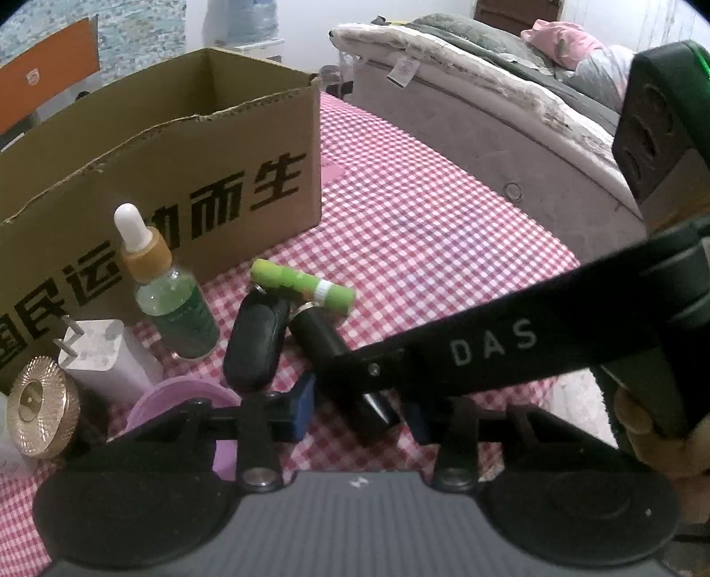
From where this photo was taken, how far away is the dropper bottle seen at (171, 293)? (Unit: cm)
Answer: 12.7 cm
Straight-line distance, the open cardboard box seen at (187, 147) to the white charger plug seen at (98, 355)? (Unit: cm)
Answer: 10.2 cm
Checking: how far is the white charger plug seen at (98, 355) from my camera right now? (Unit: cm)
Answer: 11.4 cm
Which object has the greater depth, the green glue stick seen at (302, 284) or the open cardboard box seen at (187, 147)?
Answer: the green glue stick
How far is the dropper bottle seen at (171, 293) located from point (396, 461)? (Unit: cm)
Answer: 12.7 cm
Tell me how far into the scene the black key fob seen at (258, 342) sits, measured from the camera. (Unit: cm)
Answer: 16.3 cm
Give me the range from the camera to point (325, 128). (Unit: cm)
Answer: 32.6 cm
